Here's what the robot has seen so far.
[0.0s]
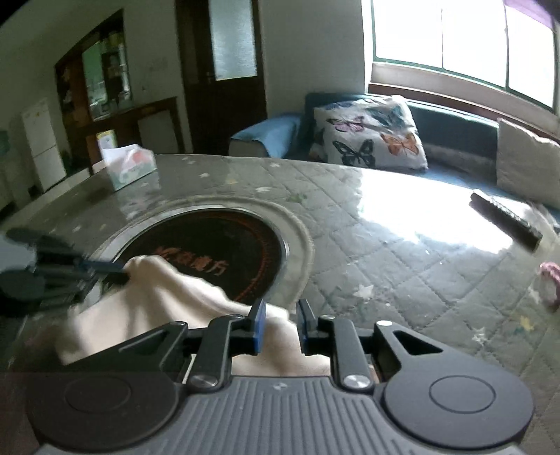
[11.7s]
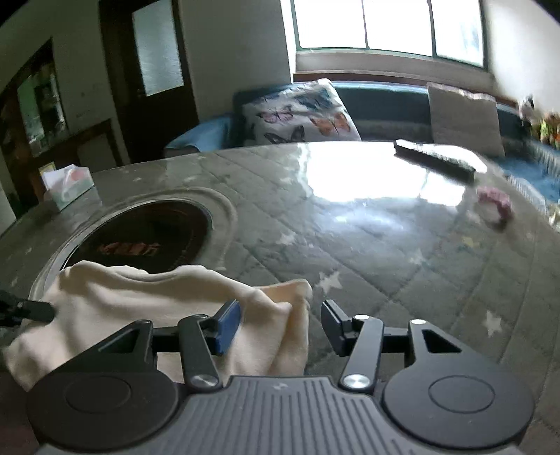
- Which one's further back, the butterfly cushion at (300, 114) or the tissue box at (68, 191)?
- My answer is the butterfly cushion.
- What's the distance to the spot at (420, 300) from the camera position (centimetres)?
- Estimated at 18.9 cm.
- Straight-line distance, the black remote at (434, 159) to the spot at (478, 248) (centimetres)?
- 23.7 cm or so.
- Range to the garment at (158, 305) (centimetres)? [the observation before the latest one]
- Close to 21.2 cm.
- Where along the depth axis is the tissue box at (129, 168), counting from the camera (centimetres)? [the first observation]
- Its depth is about 51.4 cm.
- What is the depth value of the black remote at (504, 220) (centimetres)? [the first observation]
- Somewhere near 33.0 cm.
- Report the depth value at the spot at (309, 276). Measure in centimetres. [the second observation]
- About 22.8 cm from the camera.
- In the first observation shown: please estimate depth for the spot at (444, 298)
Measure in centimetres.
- About 23.0 cm.
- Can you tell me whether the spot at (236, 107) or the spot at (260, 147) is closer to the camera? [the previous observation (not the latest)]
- Closer: the spot at (260, 147)
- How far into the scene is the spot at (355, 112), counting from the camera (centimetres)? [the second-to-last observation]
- It's 138.0 cm away.
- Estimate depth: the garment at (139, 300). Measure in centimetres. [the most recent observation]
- Somewhere near 17.1 cm.
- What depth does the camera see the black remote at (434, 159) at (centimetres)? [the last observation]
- Close to 39.5 cm.
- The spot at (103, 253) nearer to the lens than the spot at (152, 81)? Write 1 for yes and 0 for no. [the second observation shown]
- 1
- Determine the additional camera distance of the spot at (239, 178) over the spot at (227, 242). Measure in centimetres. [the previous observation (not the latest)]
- Around 15.5 cm, I think.
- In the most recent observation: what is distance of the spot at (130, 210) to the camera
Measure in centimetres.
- Somewhere near 38.3 cm.
